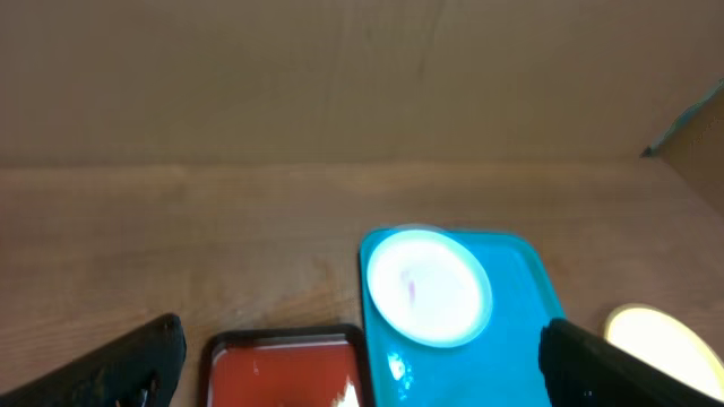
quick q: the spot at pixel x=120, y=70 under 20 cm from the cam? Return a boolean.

False

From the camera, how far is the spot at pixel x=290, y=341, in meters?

About 0.450 m from the camera.

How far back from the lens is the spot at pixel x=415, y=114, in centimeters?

It's roughly 64.6 cm from the lens.

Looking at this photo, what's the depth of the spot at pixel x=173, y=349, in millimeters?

About 91 mm from the camera.

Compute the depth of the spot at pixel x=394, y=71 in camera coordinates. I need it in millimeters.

It's roughly 571 mm from the lens.

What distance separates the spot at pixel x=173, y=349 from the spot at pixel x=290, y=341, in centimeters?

approx 38.5 cm

